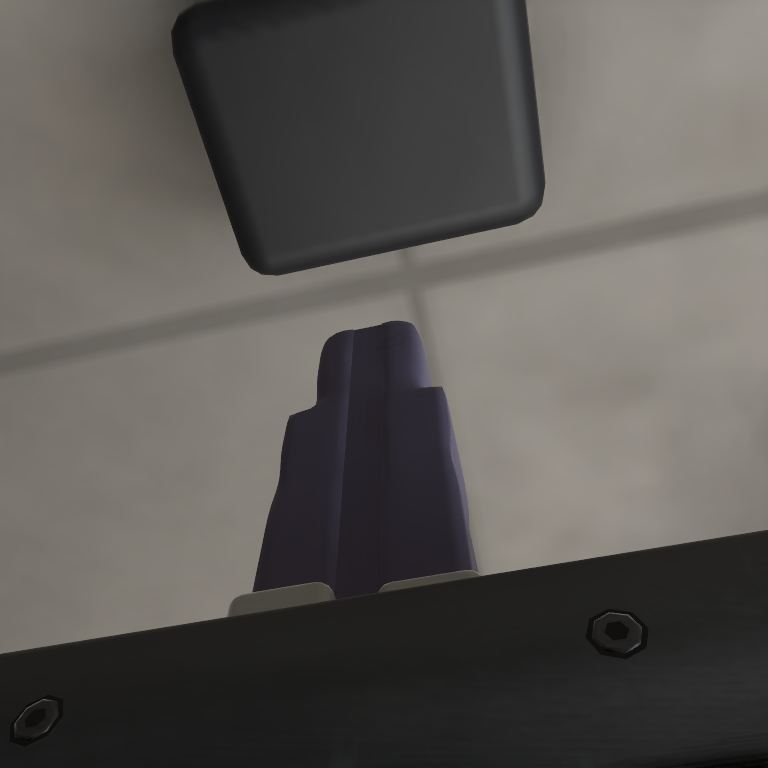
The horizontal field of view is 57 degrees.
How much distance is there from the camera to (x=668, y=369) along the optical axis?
1.179 feet

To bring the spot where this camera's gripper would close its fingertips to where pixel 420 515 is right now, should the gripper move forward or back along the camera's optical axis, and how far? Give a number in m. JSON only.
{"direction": "back", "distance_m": 0.060}

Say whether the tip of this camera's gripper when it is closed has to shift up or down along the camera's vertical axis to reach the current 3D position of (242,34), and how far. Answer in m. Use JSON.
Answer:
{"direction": "up", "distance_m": 0.099}

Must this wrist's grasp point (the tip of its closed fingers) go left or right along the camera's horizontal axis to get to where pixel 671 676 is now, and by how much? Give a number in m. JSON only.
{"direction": "right", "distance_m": 0.023}

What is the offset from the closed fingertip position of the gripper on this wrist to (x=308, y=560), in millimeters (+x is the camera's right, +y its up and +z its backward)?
(-8, -26, 63)

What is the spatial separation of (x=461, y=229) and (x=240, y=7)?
9.6 centimetres

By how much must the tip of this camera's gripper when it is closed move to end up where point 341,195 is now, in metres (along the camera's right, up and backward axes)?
(-0.013, 0.058, -0.081)

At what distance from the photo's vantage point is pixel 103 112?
11.67 inches

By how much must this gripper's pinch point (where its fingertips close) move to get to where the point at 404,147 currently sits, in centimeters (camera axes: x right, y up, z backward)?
(0.8, 7.2, -7.4)

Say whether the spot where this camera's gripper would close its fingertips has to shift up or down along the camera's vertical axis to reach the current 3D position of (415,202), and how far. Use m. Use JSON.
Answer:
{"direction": "up", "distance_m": 0.056}

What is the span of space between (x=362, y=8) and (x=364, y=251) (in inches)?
2.95

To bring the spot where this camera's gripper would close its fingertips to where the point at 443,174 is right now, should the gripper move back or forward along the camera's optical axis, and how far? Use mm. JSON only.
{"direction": "forward", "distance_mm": 78}

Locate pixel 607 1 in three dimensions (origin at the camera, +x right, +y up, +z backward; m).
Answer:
(0.087, 0.149, -0.276)

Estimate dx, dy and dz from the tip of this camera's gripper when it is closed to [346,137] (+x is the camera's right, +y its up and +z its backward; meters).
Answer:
(-0.011, 0.074, -0.072)

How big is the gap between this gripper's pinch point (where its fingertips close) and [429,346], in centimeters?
20.2

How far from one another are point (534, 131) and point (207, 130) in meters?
0.104

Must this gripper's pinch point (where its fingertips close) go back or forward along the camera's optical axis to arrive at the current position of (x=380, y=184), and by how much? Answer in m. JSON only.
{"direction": "forward", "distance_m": 0.080}

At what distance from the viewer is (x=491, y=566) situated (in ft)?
1.404

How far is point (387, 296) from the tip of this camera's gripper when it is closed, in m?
0.190

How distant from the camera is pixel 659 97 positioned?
0.965 ft
